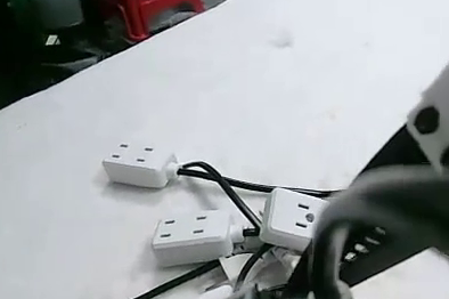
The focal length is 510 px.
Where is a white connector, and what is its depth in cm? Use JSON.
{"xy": [198, 236], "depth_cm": 31.9}
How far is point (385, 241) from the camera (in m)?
0.12
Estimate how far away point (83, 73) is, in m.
0.51
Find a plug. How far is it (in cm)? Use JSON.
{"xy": [290, 211], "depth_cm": 30.2}
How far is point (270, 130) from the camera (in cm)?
42.1
